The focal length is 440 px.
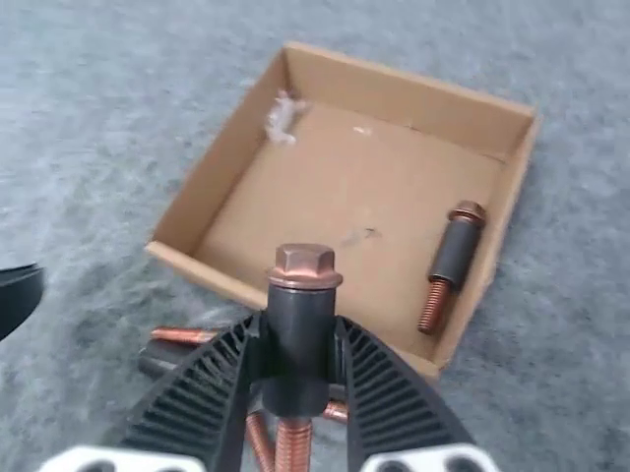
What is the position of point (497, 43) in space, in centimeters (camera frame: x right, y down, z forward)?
(12.3, -13.9, 32.0)

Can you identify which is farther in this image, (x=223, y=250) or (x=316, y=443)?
(x=223, y=250)

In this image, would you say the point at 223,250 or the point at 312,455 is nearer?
the point at 312,455

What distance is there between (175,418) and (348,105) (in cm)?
24.6

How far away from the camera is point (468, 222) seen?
235mm

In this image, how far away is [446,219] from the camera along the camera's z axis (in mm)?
253

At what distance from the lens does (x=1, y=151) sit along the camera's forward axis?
33.4 cm

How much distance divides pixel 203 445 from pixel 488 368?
174 mm

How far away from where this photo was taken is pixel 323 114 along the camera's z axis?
29.7 cm

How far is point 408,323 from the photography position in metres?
0.23

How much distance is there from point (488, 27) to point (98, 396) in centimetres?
35.0

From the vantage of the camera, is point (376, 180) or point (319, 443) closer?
point (319, 443)

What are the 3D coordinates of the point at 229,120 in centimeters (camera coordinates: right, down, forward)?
(-5.5, -6.7, 25.5)

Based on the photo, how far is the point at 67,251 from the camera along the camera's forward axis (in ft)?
0.89

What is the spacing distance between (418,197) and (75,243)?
0.21 m

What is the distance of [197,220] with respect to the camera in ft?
0.84

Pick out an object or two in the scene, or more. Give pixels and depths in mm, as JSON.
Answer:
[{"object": "dark sleeve", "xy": [295, 359], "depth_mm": 115}, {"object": "copper bolt", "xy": [303, 265], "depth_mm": 113}]

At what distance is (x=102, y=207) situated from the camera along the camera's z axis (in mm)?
290
